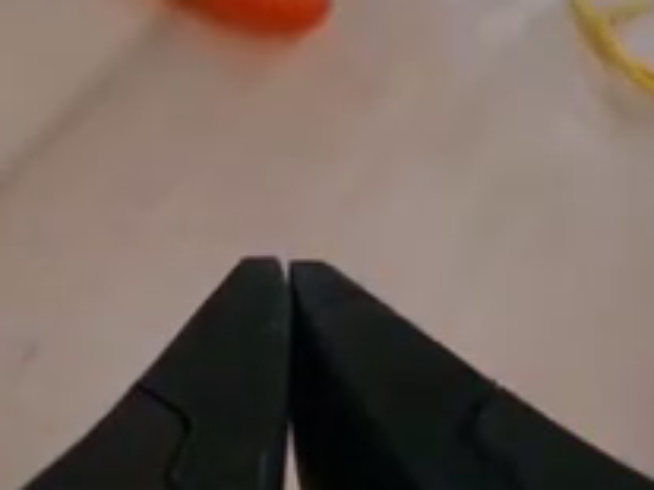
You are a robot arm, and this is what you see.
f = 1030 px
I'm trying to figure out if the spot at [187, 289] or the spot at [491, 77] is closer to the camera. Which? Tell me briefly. Should be the spot at [187, 289].
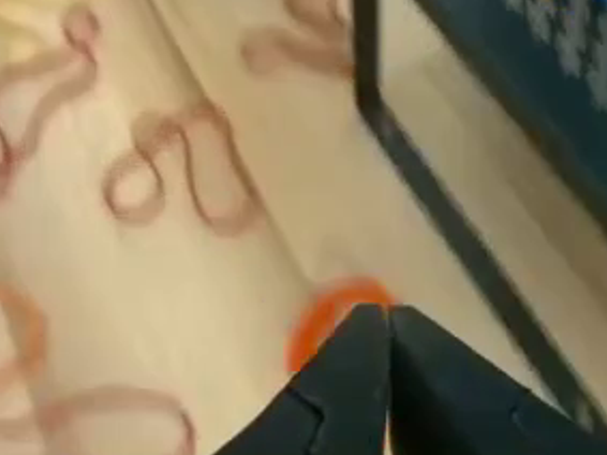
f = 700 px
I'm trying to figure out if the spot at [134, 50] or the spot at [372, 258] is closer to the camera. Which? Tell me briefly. Should be the spot at [372, 258].
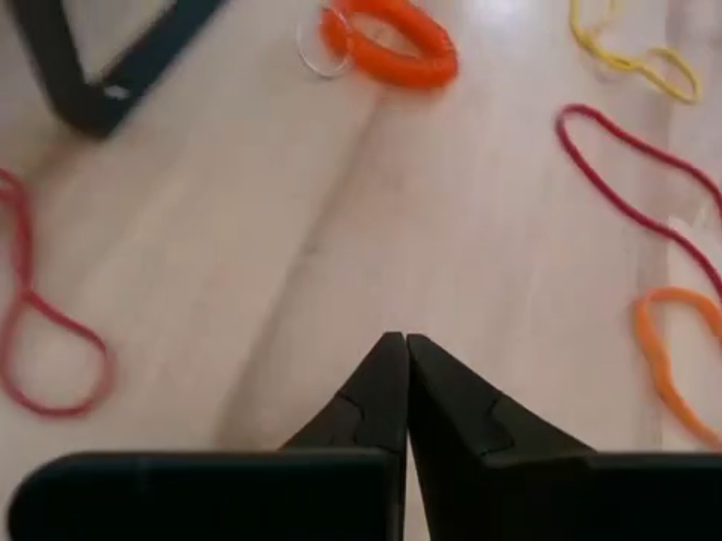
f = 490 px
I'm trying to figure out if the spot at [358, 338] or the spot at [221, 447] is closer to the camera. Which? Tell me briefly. Should be the spot at [221, 447].
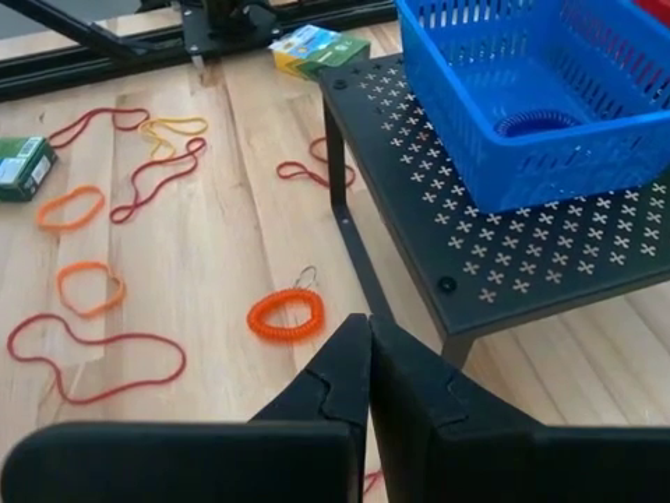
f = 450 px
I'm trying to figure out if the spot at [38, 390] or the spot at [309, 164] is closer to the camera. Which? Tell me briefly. Should be the spot at [38, 390].
